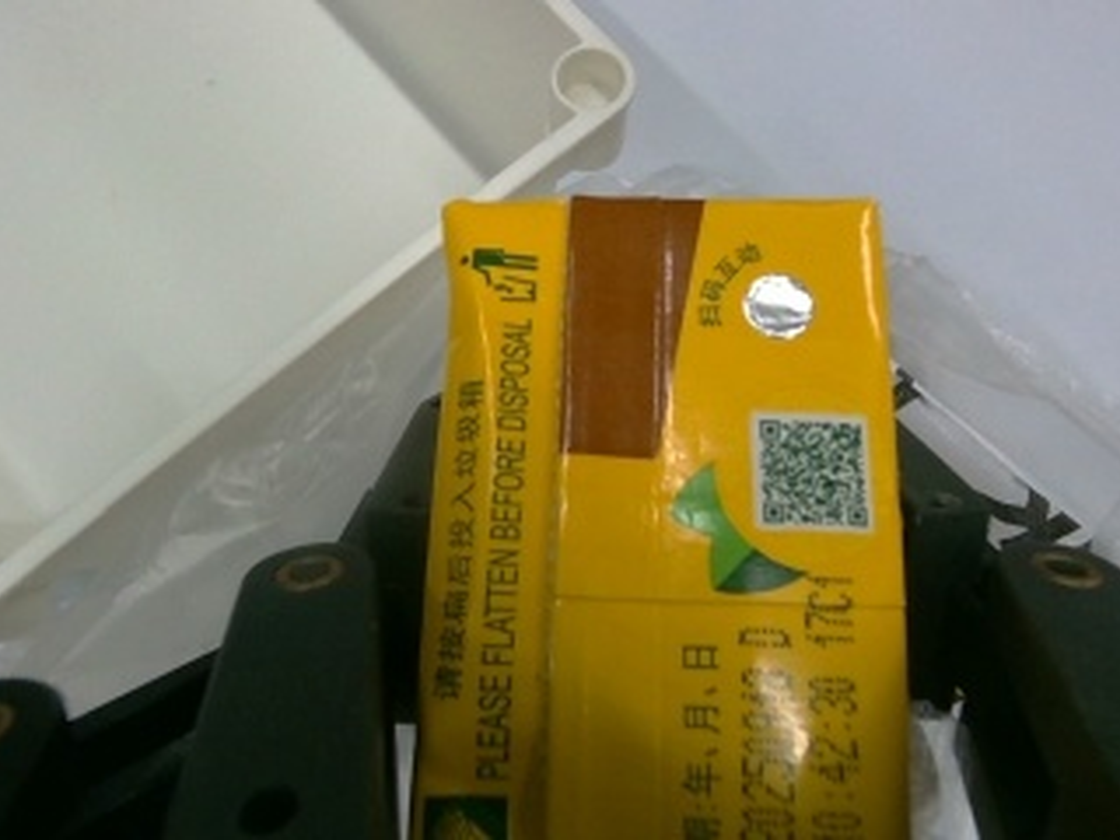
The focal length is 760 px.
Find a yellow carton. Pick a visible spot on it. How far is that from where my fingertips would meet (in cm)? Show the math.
Where the fingertips would meet: pixel (660, 463), depth ~ 11.2 cm
Yellow carton: pixel (666, 635), depth ~ 7.0 cm
Ahead = object depth - fingertip depth = 7.0 - 11.2 = -4.2 cm
Right of the fingertips ~ -0.3 cm
Down from the fingertips ~ 1.3 cm
Straight-line distance = sqrt(ahead**2 + right**2 + down**2) = sqrt((-4.2)**2 + (-0.3)**2 + 1.3**2) = 4.4 cm
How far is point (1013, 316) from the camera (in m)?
0.245
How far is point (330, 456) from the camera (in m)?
0.167
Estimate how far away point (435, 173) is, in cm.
25.0
